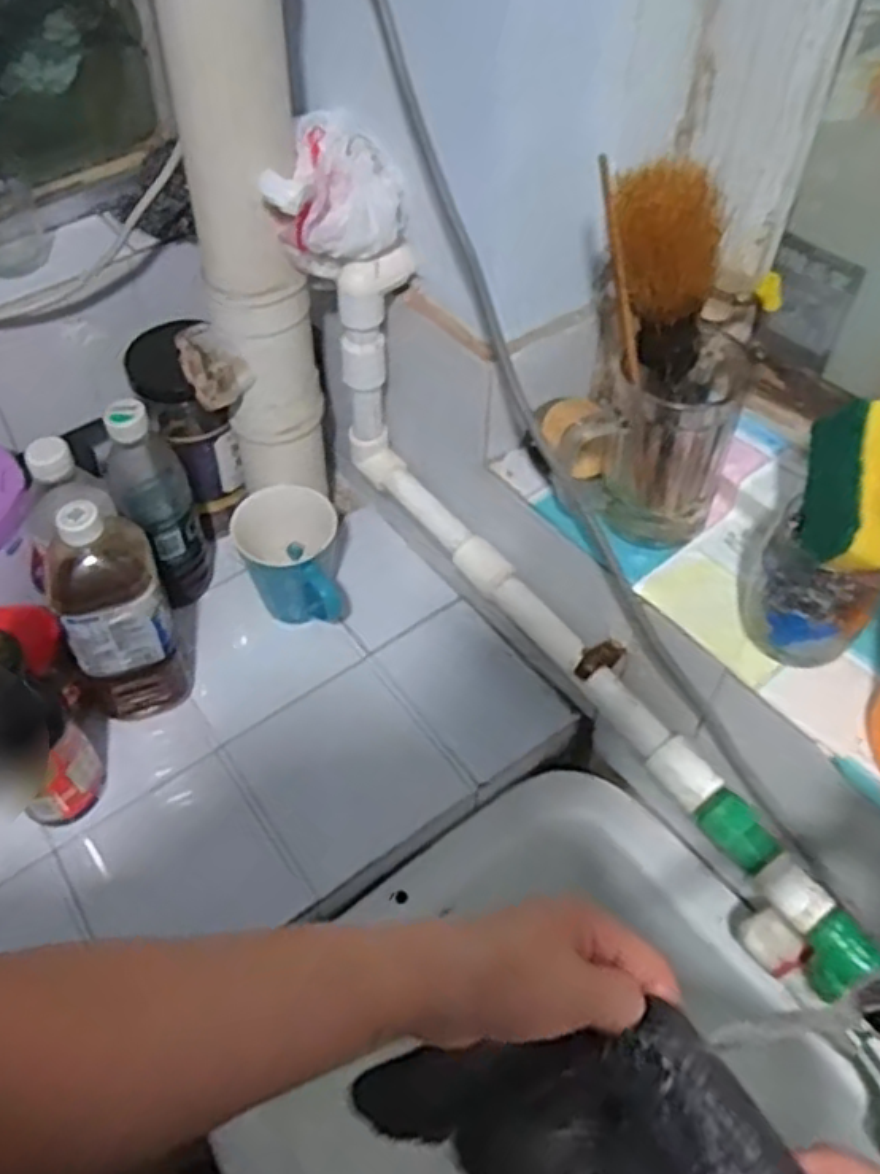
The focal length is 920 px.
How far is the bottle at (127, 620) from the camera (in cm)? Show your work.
Edge pixels: (72, 494), (147, 717)
Real size ≈ 18.7 cm
Size in pixels = √((147 − 72)² + (717 − 494)²) = 235 px
Depth = focal length × real size / size in pixels = 920 × 18.7 / 235 = 73.2 cm
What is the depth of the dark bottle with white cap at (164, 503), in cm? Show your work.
Edge pixels: (104, 411), (207, 589)
Real size ≈ 17.7 cm
Size in pixels = √((207 − 104)² + (589 − 411)²) = 206 px
Depth = focal length × real size / size in pixels = 920 × 17.7 / 206 = 79.0 cm
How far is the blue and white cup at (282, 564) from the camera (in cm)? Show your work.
Edge pixels: (292, 486), (292, 627)
Real size ≈ 12.1 cm
Size in pixels = 627 − 486 = 141 px
Depth = focal length × real size / size in pixels = 920 × 12.1 / 141 = 79.0 cm
